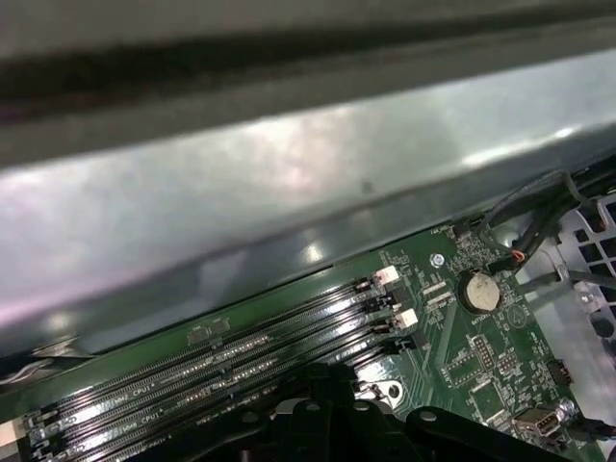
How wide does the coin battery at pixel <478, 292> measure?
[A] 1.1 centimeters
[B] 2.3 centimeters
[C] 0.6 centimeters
B

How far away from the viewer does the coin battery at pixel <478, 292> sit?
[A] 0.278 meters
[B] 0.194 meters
B

